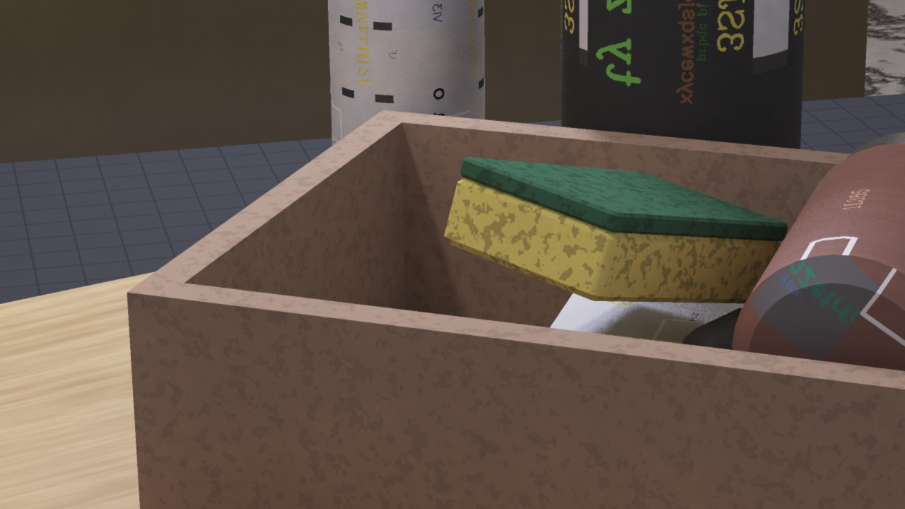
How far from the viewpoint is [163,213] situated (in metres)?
1.034

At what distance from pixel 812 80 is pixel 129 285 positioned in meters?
0.497

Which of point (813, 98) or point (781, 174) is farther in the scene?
point (813, 98)

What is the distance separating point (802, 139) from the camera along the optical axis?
3.677 ft

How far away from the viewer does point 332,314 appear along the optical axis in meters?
0.709

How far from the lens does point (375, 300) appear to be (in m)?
0.885

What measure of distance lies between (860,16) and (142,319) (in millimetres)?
677

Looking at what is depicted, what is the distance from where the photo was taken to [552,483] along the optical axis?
69.9 cm

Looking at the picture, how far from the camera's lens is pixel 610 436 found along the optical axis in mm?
688

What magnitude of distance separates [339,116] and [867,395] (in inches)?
14.44

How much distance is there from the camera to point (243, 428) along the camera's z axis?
2.395 ft

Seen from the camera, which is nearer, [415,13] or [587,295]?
[587,295]

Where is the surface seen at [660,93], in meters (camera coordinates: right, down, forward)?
(0.072, -0.056, 0.868)

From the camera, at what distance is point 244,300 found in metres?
0.721

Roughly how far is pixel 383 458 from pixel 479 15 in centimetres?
29.4

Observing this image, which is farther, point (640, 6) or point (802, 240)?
point (640, 6)

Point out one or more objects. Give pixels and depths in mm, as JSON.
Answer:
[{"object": "sponge", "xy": [611, 232], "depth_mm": 714}]

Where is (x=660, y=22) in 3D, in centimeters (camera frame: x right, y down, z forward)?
(7.2, -8.0, 85.9)
